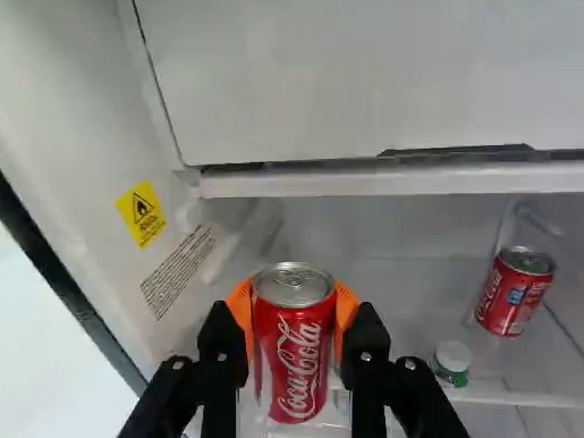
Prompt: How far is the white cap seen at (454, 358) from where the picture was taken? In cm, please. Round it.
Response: Approximately 32 centimetres.

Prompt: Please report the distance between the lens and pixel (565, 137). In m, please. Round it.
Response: It's roughly 0.14 metres from the lens.

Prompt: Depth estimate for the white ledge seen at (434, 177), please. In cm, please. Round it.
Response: Maybe 17 centimetres.

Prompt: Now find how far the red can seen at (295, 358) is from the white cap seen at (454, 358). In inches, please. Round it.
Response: Around 11 inches.

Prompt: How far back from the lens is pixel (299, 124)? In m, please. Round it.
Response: It's 0.16 metres away.

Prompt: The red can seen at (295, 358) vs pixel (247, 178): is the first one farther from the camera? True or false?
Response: False

